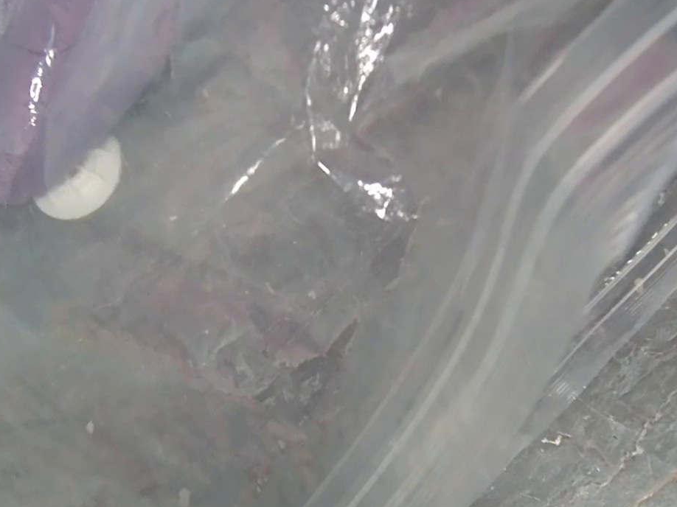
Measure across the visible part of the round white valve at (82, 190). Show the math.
Real size ≈ 4.9 cm
Opposite edges: (52, 217), (122, 155)
Size in the image = sqrt((122 - 52)^2 + (217 - 155)^2) = 94 px
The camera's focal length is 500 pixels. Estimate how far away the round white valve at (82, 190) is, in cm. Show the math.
Depth = focal length * real size / size in the image = 500 * 4.9 / 94 = 26.1 cm
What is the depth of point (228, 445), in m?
0.229
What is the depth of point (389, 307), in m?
0.230
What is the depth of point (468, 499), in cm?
20.8
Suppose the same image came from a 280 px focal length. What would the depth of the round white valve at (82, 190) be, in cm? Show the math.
Depth = focal length * real size / size in the image = 280 * 4.9 / 94 = 14.6 cm
